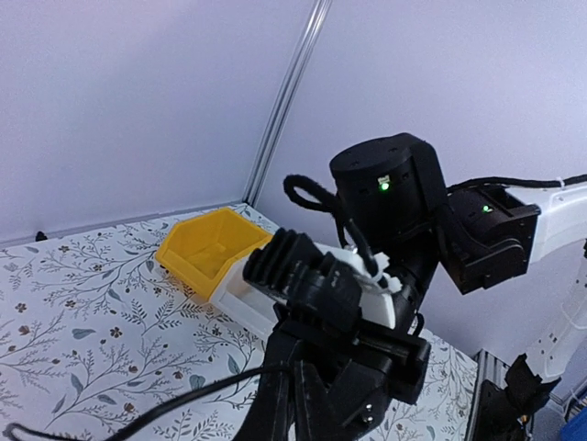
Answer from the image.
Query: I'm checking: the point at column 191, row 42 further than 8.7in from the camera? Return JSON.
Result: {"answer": true}
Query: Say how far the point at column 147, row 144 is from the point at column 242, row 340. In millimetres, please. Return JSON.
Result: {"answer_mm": 398}
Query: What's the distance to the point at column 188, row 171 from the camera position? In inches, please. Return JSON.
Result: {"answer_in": 26.4}
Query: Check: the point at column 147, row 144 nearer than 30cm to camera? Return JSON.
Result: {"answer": false}
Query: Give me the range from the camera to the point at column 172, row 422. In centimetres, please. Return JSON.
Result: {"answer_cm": 27.4}
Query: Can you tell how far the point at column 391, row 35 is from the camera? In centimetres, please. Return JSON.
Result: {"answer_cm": 61.2}
